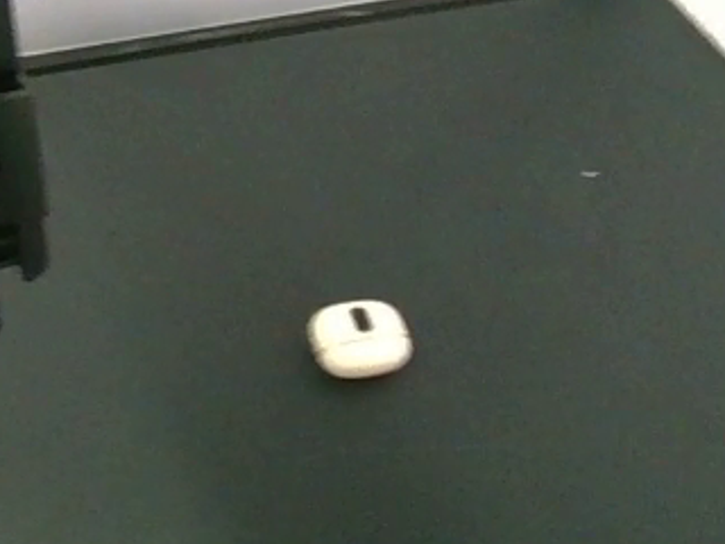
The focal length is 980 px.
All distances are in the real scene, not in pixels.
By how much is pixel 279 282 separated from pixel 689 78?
1.335 feet

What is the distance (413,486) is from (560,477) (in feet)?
0.280

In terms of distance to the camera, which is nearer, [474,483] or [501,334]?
[474,483]

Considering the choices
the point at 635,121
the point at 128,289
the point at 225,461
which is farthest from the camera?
the point at 635,121

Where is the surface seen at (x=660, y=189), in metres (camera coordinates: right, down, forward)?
(0.206, -0.060, 0.732)

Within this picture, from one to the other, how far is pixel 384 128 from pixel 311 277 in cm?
15.0

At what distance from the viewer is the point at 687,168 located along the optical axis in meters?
0.751

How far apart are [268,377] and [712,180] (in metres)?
0.376

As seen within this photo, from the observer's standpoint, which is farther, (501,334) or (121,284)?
(501,334)

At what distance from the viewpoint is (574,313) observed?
64.6 centimetres

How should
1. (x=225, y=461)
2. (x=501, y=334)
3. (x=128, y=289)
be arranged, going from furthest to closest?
(x=501, y=334) > (x=128, y=289) > (x=225, y=461)

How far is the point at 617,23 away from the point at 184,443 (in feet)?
1.746

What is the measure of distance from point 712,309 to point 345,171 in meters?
0.251

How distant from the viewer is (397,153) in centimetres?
69.8

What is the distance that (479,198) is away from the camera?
0.689 meters

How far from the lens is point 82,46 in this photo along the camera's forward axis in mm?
758

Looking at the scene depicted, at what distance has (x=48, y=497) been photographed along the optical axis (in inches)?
19.44

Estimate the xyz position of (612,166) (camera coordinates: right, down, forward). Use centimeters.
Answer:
(17.6, -7.7, 73.6)

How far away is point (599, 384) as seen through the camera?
619 millimetres

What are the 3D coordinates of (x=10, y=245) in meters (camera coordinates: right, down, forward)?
(-0.067, -0.005, 0.180)

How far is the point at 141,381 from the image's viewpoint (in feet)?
1.787

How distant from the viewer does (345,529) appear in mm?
524

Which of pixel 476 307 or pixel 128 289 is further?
pixel 476 307
